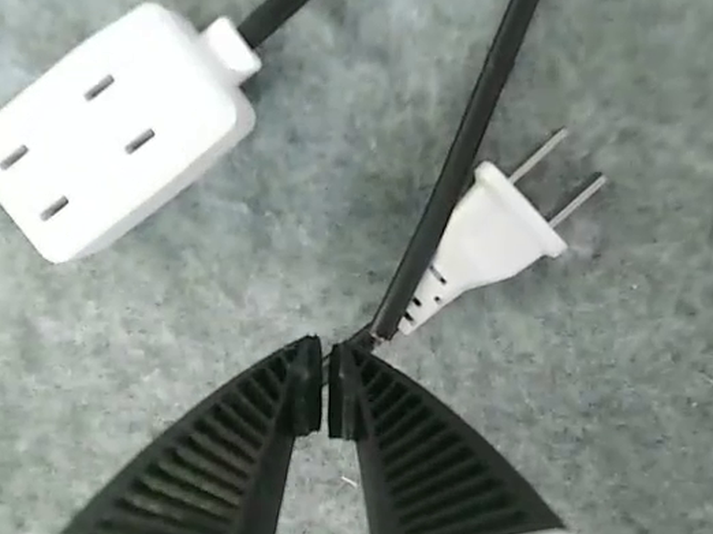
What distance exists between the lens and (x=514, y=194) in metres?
0.122

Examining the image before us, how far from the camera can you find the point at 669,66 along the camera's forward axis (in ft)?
0.411

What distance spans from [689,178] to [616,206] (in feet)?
0.052

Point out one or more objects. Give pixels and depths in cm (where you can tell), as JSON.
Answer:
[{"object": "black cord", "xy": [470, 137]}, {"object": "white two-prong plug", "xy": [491, 236], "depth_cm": 12.6}]

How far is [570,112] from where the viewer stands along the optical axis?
12.9 centimetres

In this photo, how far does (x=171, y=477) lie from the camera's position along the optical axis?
0.295ft

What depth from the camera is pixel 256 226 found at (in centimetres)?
14.0

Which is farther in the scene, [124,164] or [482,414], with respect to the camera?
[482,414]

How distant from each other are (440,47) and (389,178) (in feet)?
0.096

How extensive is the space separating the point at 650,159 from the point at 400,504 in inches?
3.56

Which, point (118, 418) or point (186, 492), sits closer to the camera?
point (186, 492)

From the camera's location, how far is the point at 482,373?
145mm

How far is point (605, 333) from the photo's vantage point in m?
0.140

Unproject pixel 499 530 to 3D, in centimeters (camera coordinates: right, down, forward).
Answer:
(1.9, 3.6, 8.4)

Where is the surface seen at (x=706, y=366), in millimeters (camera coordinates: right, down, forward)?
(80, 23, 140)

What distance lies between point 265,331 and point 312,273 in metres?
0.018

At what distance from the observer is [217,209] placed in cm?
14.0

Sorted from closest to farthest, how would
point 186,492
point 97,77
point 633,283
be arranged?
point 186,492 → point 97,77 → point 633,283
